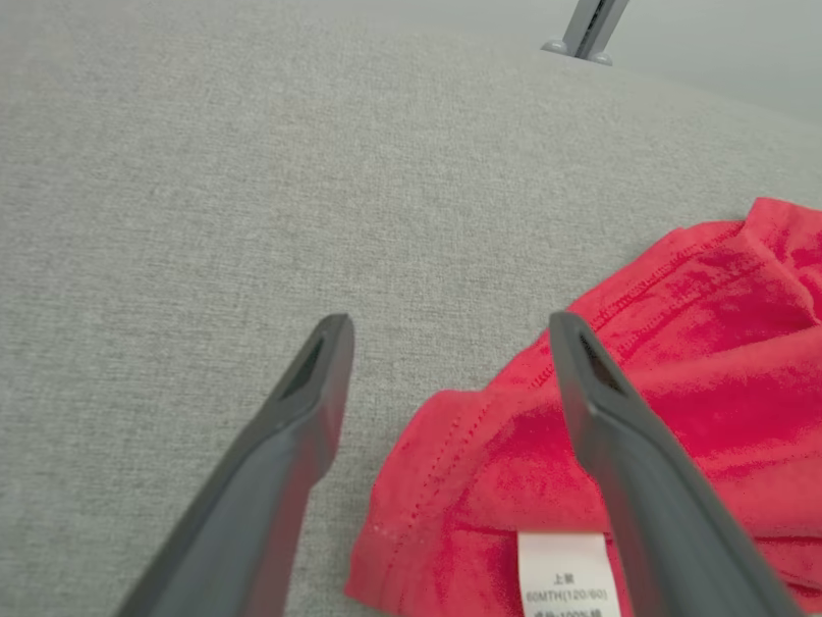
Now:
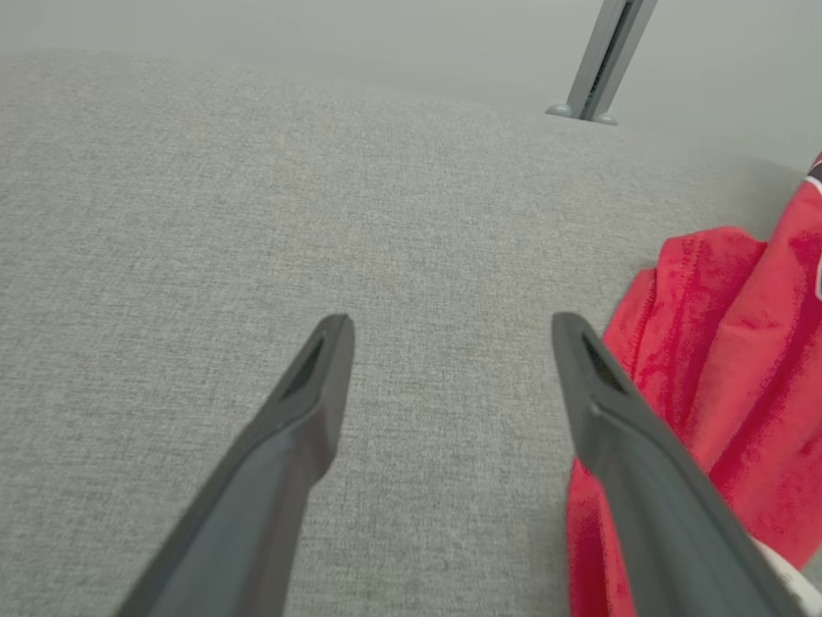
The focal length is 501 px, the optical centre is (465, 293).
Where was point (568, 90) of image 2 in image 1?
[566, 26]
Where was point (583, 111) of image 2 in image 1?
[578, 49]
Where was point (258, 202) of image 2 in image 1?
[270, 131]
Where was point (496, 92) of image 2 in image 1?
[492, 24]
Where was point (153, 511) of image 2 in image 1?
[199, 422]
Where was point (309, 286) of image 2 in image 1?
[328, 217]
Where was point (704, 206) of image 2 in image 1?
[701, 153]
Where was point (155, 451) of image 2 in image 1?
[195, 368]
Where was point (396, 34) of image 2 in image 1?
out of view
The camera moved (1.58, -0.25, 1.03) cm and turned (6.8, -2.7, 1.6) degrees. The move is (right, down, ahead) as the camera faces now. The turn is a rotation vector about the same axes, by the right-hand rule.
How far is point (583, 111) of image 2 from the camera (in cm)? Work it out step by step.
Same point in image 1: (578, 49)
Lens distortion: small
Without the rotation = (578, 49) rotated by (-6.8, 2.7, -1.6) degrees = (591, 113)
Parallax in x = 591 - 583 = 8 px, too small to triangulate
Depth by eye ≈ 75.9 cm
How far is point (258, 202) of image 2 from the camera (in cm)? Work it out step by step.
Same point in image 1: (270, 131)
Lens distortion: small
Without the rotation = (270, 131) rotated by (-6.8, 2.7, -1.6) degrees = (299, 202)
Parallax in x = 299 - 258 = 41 px
Pixels from centre = 299 - 465 = -166 px
Depth = (focal length · move right - pixels from centre · move ahead) / parallax = (501 · 1.58 - (-166) · 1.03) / 41 = (791.58 - (-170.98)) / 41 = 962.56 / 41 = 23.5 cm
